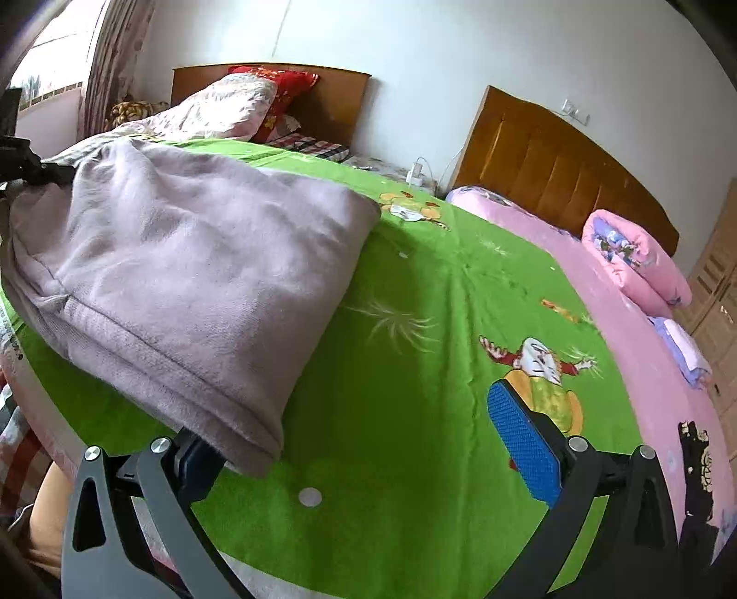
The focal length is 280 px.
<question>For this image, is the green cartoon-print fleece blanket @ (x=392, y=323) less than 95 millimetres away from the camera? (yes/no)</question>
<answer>No.</answer>
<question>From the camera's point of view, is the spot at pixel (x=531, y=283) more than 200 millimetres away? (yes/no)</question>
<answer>Yes.</answer>
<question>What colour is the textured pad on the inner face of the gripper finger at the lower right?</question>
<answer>Bright blue</answer>
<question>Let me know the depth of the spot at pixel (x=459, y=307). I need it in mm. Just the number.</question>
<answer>255</answer>
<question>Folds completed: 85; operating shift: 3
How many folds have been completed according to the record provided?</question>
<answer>The record states that 85 folds have been completed.</answer>
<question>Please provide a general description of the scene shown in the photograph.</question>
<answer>The photograph shows a bedroom with a wide sleeping area covered by a green cartoon-print cloth and a pink cloth, with wooden headboards against a pale wall. A greyish-lilac piece of fabric lies on the left, held by gripper jaws, while pillows and rolled bedding rest further back. A curtained window is visible on the left and a wooden cabinet stands on the right.</answer>
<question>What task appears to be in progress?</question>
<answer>A piece of fabric appears to be being folded or spread out on the bed.</answer>
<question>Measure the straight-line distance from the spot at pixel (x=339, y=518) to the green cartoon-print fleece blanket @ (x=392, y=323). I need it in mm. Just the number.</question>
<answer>141</answer>
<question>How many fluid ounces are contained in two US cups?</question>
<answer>Two US cups contain 16 US fluid ounces.</answer>
